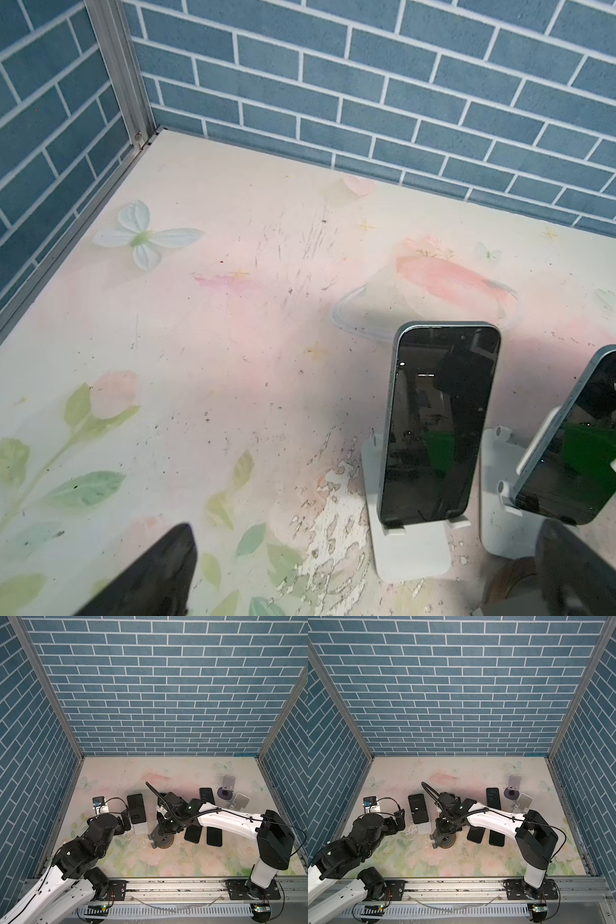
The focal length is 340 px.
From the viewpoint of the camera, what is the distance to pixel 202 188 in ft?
1.778

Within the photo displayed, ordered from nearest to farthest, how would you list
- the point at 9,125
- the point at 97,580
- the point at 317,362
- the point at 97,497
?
the point at 97,580
the point at 97,497
the point at 317,362
the point at 9,125

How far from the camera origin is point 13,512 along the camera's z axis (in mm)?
295

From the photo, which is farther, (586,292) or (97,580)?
(586,292)

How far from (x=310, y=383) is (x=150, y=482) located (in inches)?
6.31

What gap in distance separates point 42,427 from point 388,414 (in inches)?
11.97

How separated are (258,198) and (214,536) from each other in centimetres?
40.9

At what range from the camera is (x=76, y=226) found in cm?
54.4

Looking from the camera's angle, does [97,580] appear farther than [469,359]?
Yes

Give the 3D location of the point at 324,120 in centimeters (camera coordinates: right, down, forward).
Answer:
(3.4, -28.2, 59.2)

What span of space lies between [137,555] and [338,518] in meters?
0.157

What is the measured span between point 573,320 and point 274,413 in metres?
0.433

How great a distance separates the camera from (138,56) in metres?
0.591

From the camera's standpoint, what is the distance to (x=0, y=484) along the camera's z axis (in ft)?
1.008

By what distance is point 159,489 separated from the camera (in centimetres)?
30.5

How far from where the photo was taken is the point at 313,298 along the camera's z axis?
43.7cm

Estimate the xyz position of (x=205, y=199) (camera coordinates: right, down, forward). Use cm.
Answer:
(-13.8, -13.8, 52.7)

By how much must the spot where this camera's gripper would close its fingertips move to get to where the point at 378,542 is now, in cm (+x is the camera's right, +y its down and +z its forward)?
(4.6, 12.7, 18.4)

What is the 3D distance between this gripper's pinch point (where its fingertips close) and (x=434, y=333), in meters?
0.137

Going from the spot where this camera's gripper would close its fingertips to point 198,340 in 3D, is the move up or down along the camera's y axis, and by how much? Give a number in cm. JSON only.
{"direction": "up", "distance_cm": 2.3}

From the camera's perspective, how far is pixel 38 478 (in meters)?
0.310

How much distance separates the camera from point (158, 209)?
507mm

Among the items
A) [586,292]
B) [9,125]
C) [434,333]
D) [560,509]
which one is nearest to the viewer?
[434,333]

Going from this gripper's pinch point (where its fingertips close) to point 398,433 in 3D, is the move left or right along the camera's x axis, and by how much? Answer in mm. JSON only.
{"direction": "right", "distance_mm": 46}

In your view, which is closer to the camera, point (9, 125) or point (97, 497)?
point (97, 497)

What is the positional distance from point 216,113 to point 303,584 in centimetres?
63.4

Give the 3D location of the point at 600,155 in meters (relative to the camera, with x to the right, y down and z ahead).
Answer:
(0.479, -0.233, 0.514)
